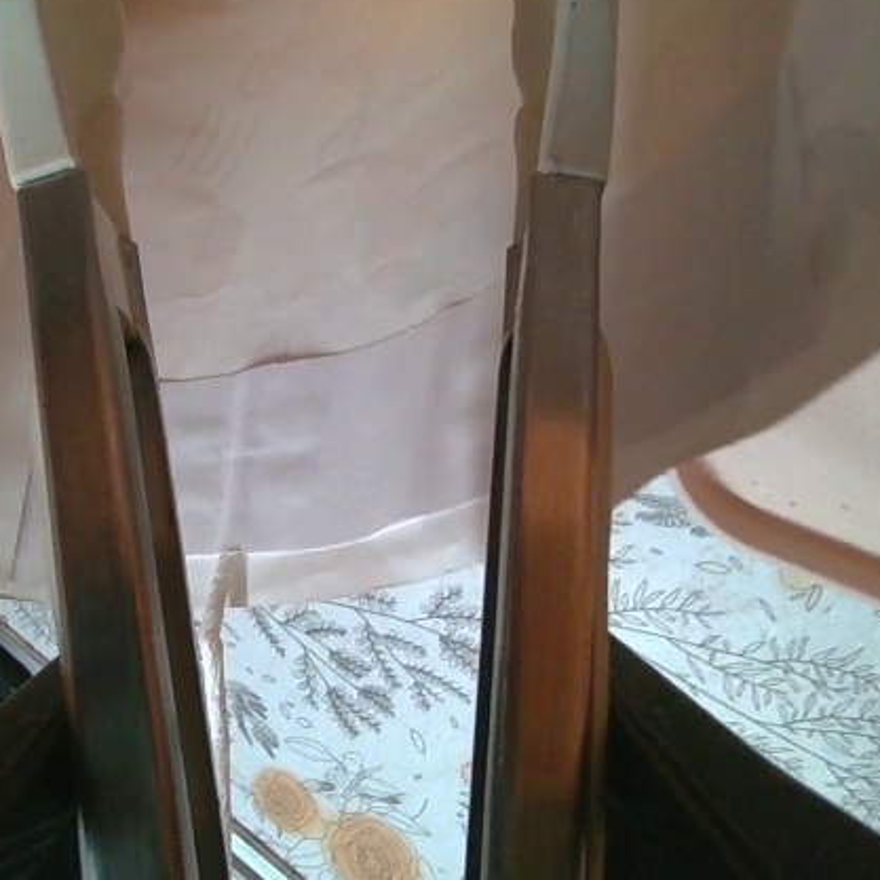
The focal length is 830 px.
What lateral offset do the fingertips have to make up to be aligned with the white bag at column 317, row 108? Use metres. Answer: 0.005 m to the left
Please report the distance between the lens and the white bag. Use metres. Answer: 0.248 m
